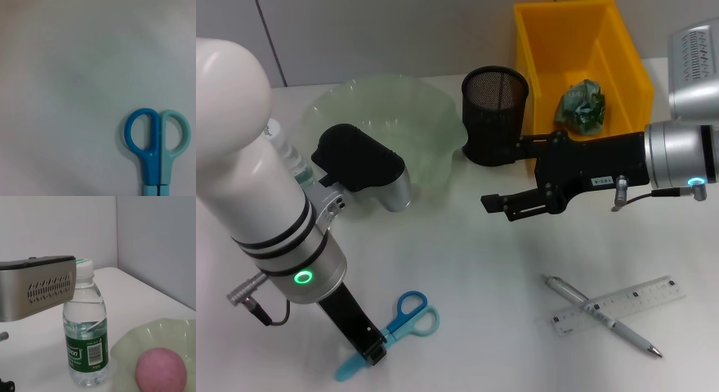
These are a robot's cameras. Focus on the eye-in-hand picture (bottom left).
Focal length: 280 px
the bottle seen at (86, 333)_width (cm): 6.0
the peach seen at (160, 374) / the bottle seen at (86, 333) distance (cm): 10.5
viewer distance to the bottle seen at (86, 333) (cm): 37.3
